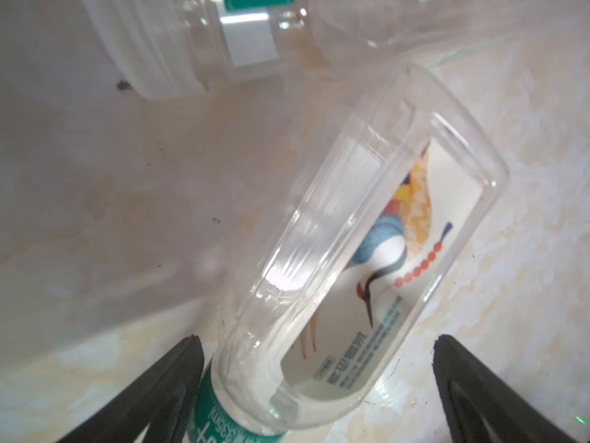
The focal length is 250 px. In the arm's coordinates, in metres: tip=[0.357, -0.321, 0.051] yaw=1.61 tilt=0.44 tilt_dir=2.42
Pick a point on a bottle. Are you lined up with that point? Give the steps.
Bottle: at (420, 213)
Where the gripper would land: (290, 302)
Error right in the image ≈ 0.024 m
Error up in the image ≈ 0.053 m
Image right, in the arm's axes = (cos(yaw), sin(yaw)) = (cos(1.61), sin(1.61)) = (-0.039, 0.999)
Image up, in the arm's axes = (-sin(yaw), cos(yaw)) = (-0.999, -0.039)
Move = error right · image right + error up · image up = 0.024 · (-0.039, 0.999) + 0.053 · (-0.999, -0.039) = (-0.054, 0.022) m
Target = tip + move = (0.357, -0.321) + (-0.054, 0.022) = (0.303, -0.299) m
Length of the move = √((-0.054)² + 0.022²) = 0.058 m
Lined up (within 0.02 m)? 0.058 ≥ 0.02, so no
